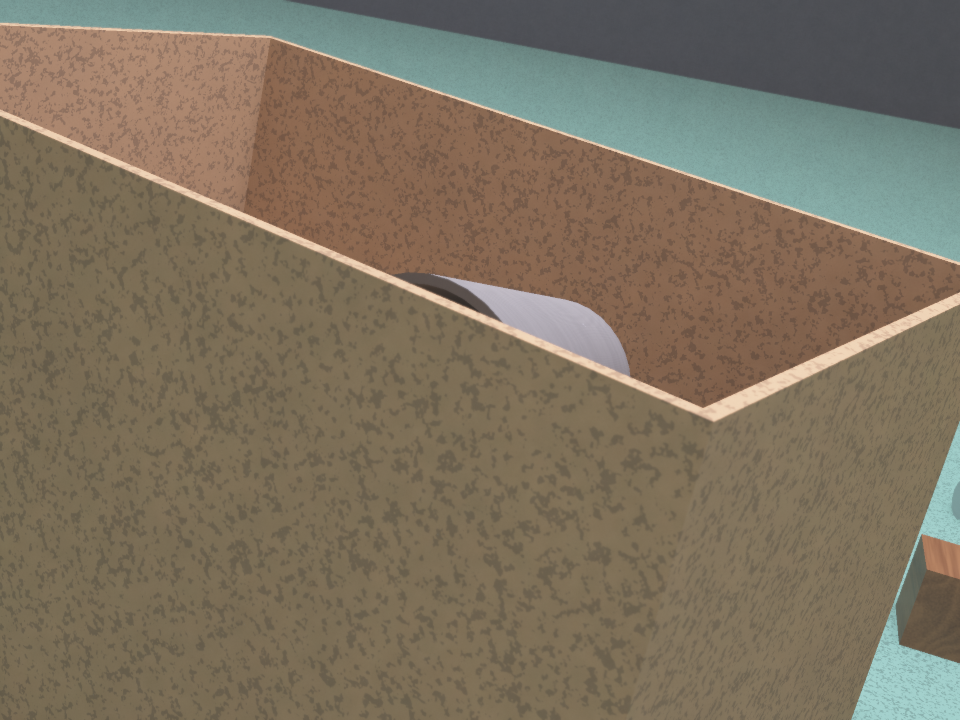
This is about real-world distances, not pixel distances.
Question: how far is it the spot at x=449, y=705 to the spot at x=959, y=343
Answer: Close to 9.1 in.

Question: Estimate the distance between the camera and the spot at x=318, y=239.
Answer: It's roughly 26.4 in from the lens.

Question: between the spot at x=207, y=711 and the spot at x=449, y=705 which is further from camera
Answer: It's the spot at x=207, y=711.

